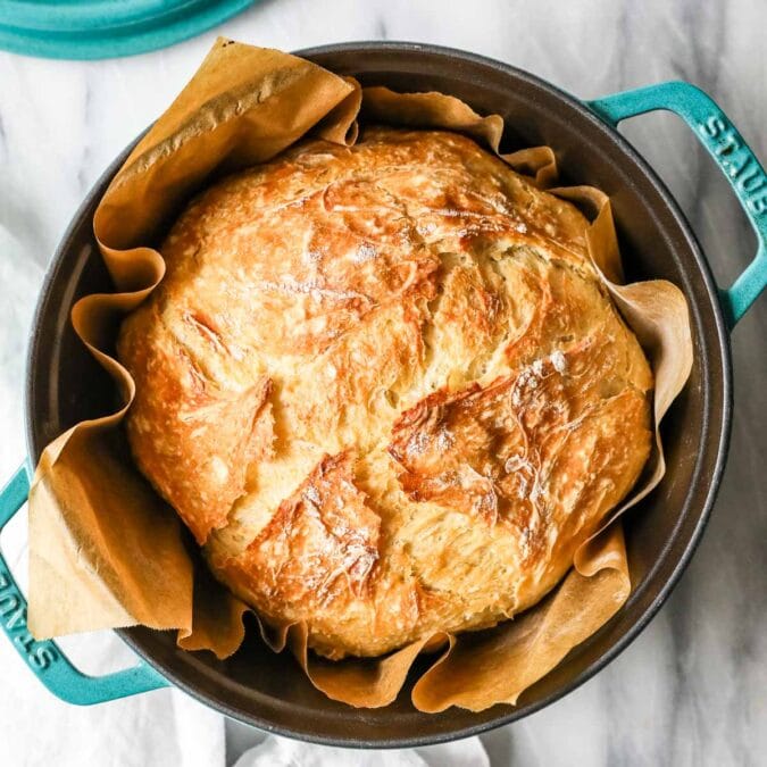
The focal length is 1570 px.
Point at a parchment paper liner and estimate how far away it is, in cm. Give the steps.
Pixel: (143, 535)
Edge pixels: (230, 44), (352, 703)
Span in the image = sqrt((352 - 230)^2 + (703 - 44)^2) = 670 px
True span ≈ 24.3 cm
Distance from the camera = focal length * true span / span in the image = 1570 * 24.3 / 670 = 56.9 cm
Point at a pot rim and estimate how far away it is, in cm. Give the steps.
Pixel: (711, 478)
Edge pixels: (444, 740), (467, 52)
Span in the image = sqrt((467 - 444)^2 + (740 - 52)^2) = 688 px
True span ≈ 24.1 cm
Distance from the camera = focal length * true span / span in the image = 1570 * 24.1 / 688 = 55.0 cm
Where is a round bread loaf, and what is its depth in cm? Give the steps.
Pixel: (386, 388)
Edge pixels: (209, 192), (555, 583)
Span in the image = sqrt((555 - 209)^2 + (583 - 192)^2) = 522 px
True span ≈ 18.4 cm
Distance from the camera = focal length * true span / span in the image = 1570 * 18.4 / 522 = 55.3 cm
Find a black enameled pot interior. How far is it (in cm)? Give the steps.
Pixel: (645, 526)
Edge pixels: (174, 680), (657, 180)
Span in the image = sqrt((657 - 174)^2 + (680 - 180)^2) = 695 px
True span ≈ 24.9 cm
Distance from the camera = focal length * true span / span in the image = 1570 * 24.9 / 695 = 56.2 cm
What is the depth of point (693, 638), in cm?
64.6
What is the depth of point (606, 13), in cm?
63.3
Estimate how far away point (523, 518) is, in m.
0.553
